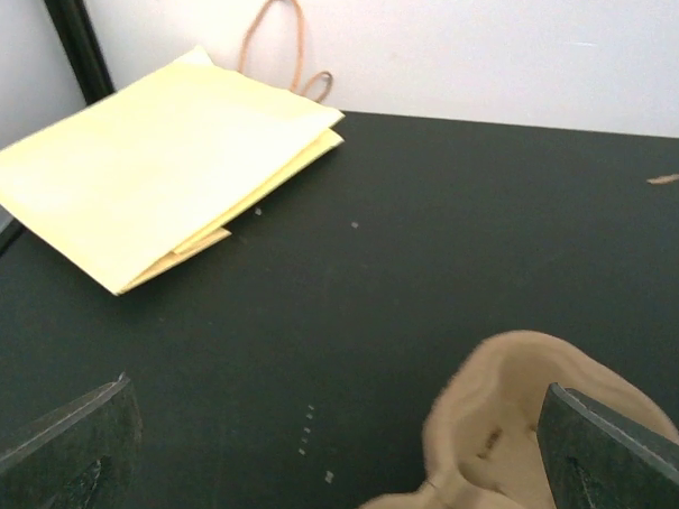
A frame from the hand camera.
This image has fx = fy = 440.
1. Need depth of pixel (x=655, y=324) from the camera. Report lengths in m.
0.315m
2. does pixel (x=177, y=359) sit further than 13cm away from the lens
yep
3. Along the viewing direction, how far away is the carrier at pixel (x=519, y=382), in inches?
9.1in
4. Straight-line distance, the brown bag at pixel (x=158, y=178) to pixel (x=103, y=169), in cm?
5.0cm
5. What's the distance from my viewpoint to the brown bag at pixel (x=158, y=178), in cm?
36.4cm
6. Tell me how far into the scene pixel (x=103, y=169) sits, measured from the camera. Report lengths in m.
0.369m
